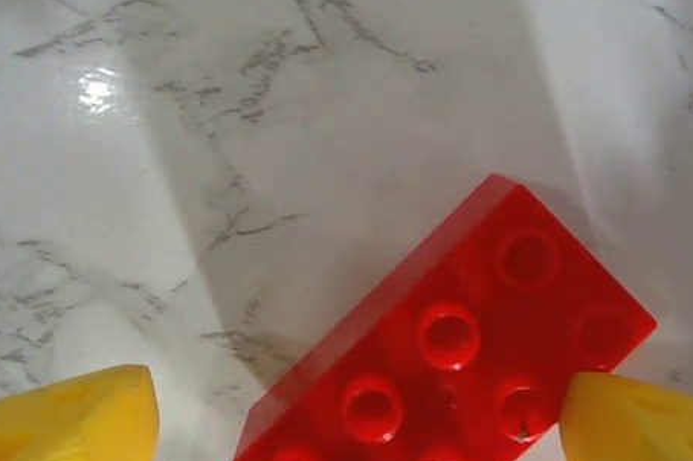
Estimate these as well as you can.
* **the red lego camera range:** 0.09 m
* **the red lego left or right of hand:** Right
